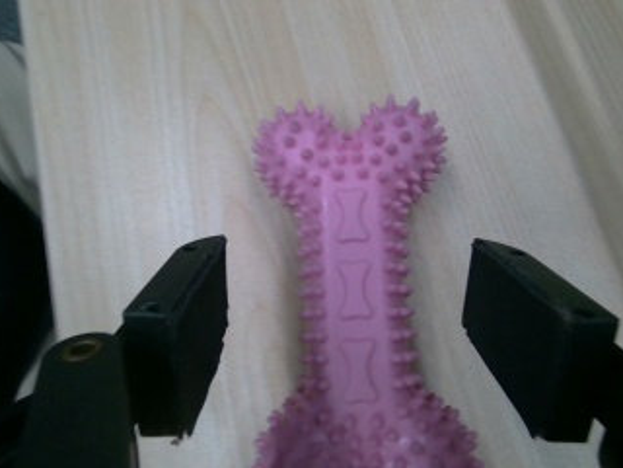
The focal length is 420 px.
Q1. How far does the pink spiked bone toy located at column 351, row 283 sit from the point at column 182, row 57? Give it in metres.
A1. ~0.12 meters

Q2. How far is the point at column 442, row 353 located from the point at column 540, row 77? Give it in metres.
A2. ~0.11 meters

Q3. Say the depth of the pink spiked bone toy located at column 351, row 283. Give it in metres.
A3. ~0.12 meters

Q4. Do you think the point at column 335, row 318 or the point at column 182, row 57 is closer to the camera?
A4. the point at column 335, row 318

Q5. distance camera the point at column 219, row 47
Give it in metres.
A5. ~0.17 meters

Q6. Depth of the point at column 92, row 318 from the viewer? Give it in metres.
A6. ~0.14 meters

